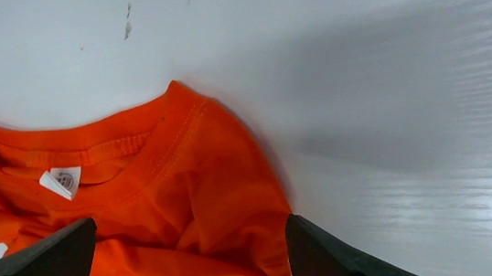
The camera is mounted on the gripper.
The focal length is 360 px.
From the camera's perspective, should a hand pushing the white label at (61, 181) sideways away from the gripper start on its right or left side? right
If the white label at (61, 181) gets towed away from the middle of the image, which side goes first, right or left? left
